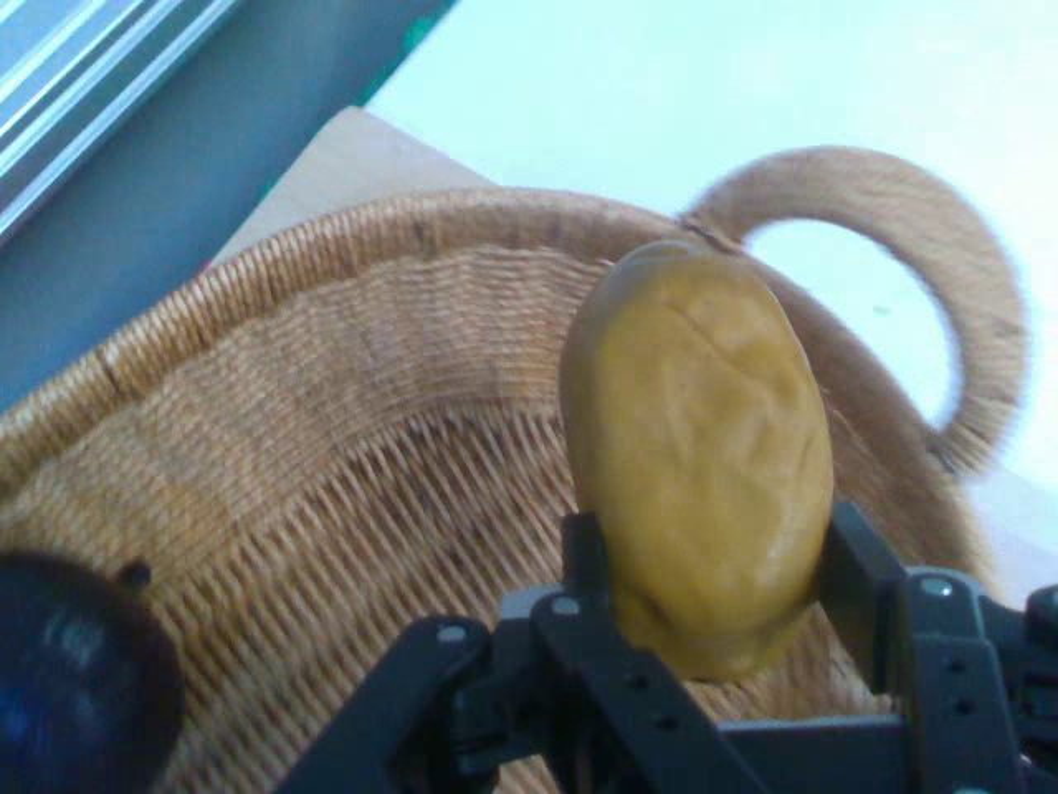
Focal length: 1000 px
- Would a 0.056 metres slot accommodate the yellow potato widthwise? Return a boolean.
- True
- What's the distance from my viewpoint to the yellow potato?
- 0.164 metres.
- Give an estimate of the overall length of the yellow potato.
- 0.080 metres.
